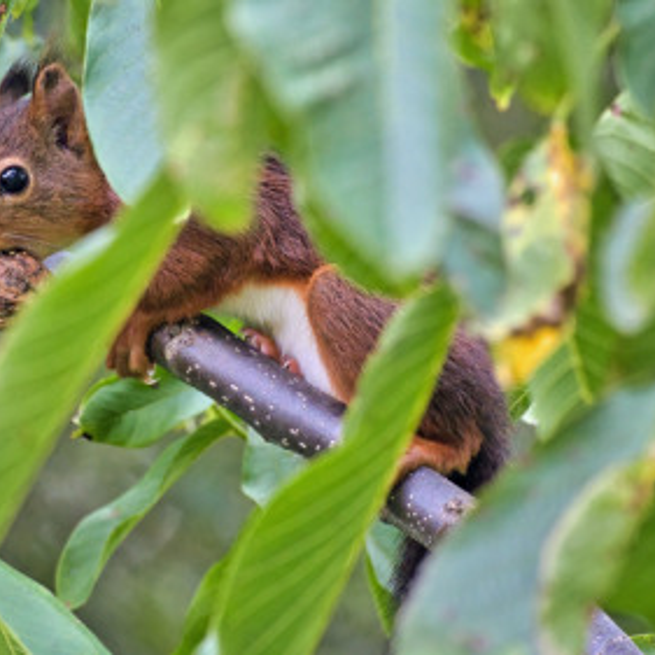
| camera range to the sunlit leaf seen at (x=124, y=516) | 93.5 cm. |
